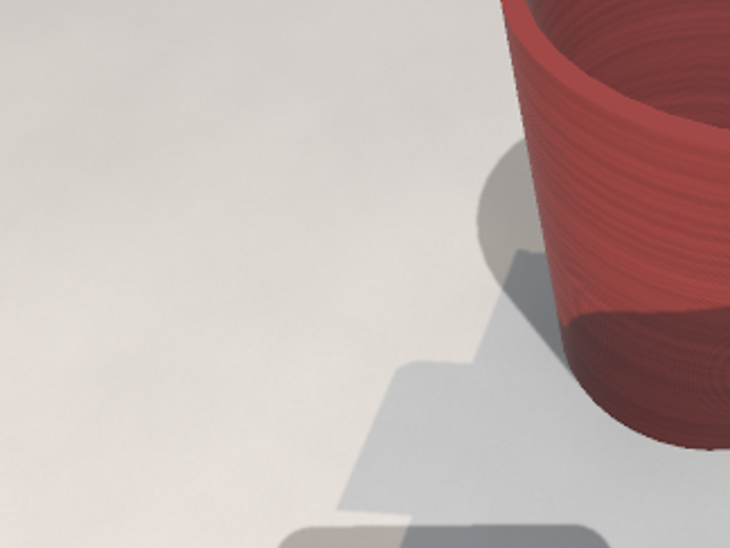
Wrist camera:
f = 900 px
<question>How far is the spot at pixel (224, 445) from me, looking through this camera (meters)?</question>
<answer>0.163m or so.</answer>
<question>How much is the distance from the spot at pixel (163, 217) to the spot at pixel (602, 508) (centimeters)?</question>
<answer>Roughly 11.0cm.</answer>
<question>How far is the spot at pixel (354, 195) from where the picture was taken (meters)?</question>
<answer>Somewhere near 0.197m.</answer>
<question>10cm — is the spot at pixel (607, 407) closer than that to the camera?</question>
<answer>Nope</answer>
